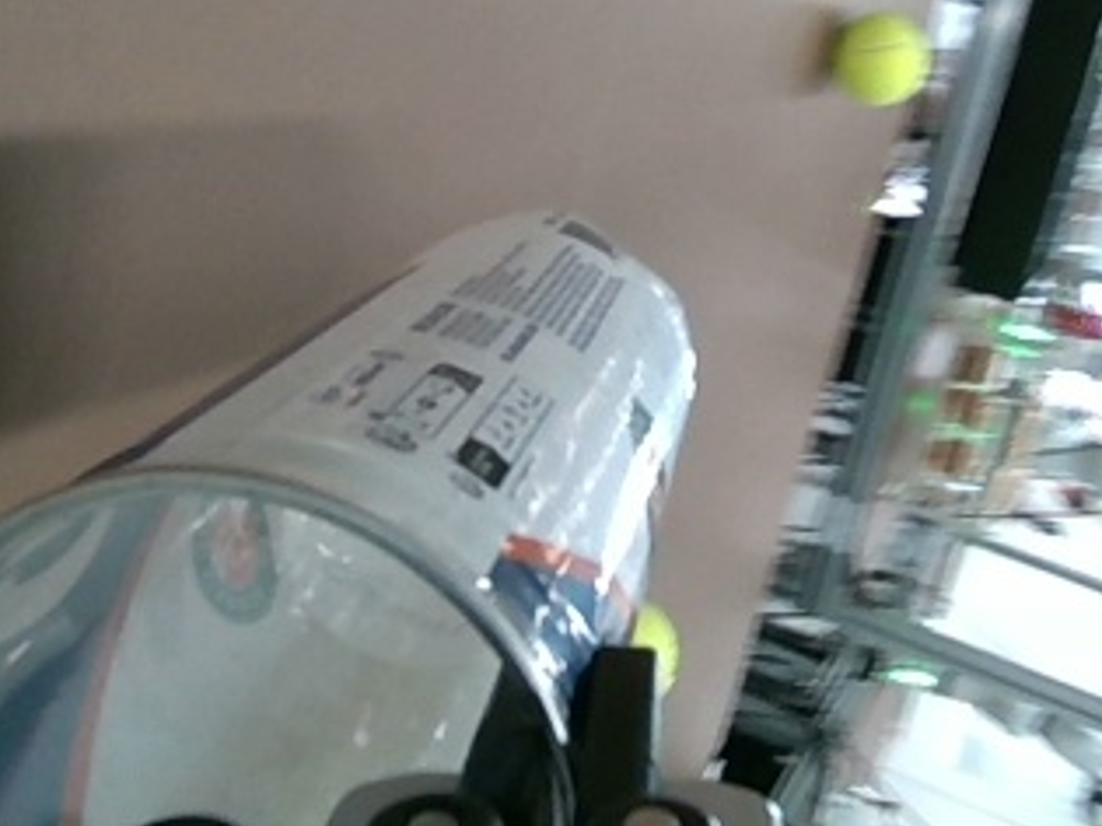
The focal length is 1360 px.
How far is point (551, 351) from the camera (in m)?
0.209
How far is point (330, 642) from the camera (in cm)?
20.6
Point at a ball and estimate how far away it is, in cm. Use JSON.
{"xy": [879, 64], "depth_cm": 98.6}
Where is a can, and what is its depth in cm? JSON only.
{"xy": [351, 579], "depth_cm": 21.2}
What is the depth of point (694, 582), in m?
1.131
